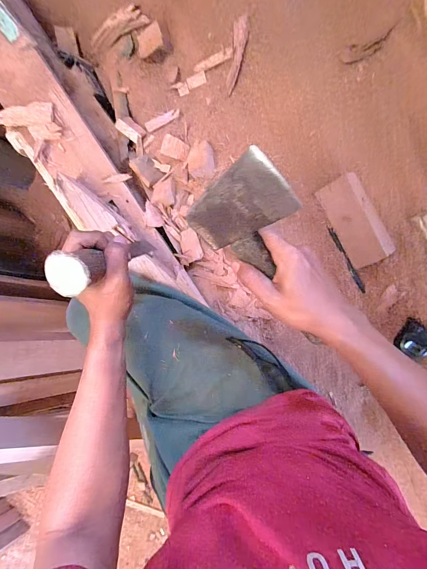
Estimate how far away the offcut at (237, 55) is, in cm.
59.0
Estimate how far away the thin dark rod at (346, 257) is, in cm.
56.9
